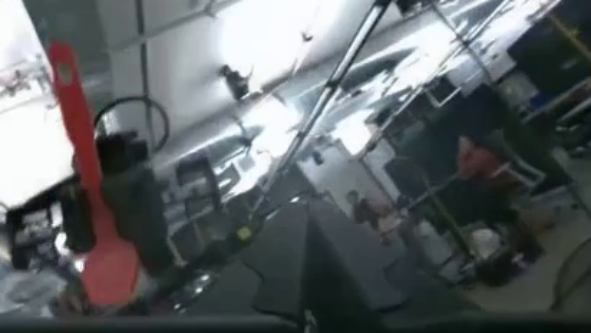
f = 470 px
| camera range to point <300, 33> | 4.30 m. |
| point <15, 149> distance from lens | 2.53 m. |
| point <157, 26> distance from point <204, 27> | 0.40 m. |
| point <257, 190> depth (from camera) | 5.84 m. |
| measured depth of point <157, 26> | 3.26 m. |
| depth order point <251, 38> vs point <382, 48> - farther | Point <382, 48>. |
